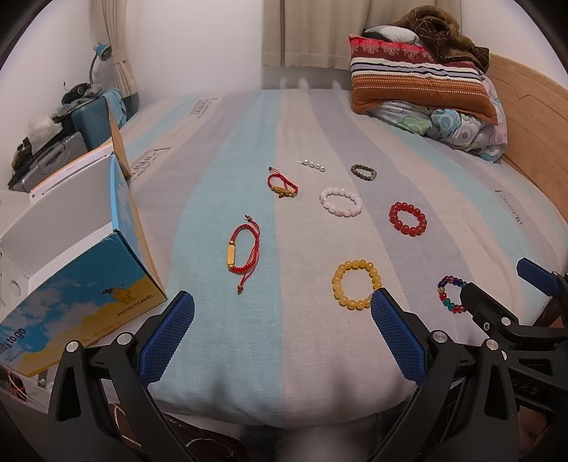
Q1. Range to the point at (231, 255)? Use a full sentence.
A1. The distance from the camera to the point at (231, 255) comes out to 27.1 cm.

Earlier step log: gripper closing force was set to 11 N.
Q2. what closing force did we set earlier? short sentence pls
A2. The closing force was set to 11 N.

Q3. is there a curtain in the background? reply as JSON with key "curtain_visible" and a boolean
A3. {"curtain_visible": true}

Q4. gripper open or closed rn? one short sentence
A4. The gripper is open.

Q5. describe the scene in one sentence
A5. Several bracelets are spread out on a striped bed, with an open box on the left, folded bedding at the back and black gripper arms in the foreground.

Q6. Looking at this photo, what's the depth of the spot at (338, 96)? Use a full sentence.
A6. As far as I can tell, the spot at (338, 96) is 96.9 cm from the camera.

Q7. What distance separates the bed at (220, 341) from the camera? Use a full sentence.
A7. The bed at (220, 341) is at a depth of 19.9 cm.

